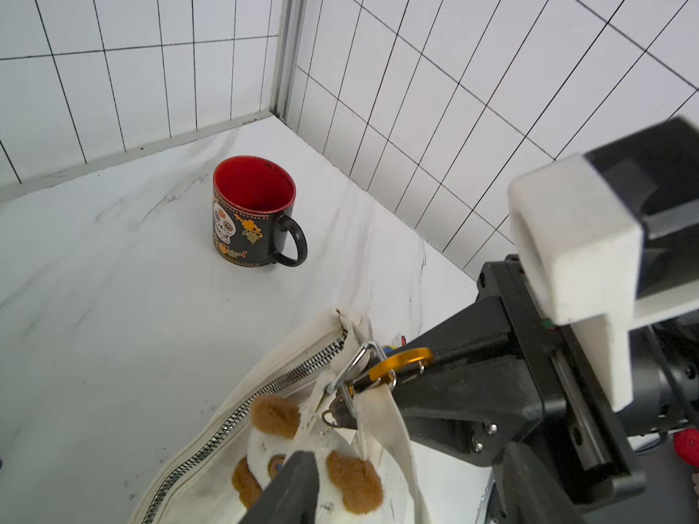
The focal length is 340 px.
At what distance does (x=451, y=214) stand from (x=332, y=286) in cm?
29.4

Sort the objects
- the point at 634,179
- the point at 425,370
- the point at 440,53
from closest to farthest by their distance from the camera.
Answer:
1. the point at 634,179
2. the point at 425,370
3. the point at 440,53

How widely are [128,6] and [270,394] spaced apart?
53.5cm

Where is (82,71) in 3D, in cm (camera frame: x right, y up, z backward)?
(-33.2, 22.6, -49.0)

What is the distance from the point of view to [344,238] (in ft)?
2.032

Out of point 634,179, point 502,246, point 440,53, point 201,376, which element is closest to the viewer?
point 634,179

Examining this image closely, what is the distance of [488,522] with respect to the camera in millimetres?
411

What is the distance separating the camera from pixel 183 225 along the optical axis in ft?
1.741

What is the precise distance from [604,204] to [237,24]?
2.299ft

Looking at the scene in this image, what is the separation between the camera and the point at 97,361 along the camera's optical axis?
0.401m

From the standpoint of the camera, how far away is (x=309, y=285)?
1.763 feet

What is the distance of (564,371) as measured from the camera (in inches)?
4.95

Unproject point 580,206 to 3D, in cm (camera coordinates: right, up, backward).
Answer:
(5.1, 1.2, -6.8)

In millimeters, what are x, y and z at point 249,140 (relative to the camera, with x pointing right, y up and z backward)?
(-184, 218, -689)

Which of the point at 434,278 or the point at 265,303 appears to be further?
the point at 434,278

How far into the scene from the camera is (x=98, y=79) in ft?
1.672

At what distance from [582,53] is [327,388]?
0.547 metres

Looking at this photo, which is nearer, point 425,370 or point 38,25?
point 425,370

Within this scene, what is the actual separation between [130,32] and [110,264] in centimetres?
29.0

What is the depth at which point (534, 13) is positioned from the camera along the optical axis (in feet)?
1.479

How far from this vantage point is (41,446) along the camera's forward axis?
34.9 cm

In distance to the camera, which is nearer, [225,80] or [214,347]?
[214,347]

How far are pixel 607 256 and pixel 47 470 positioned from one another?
17.95 inches
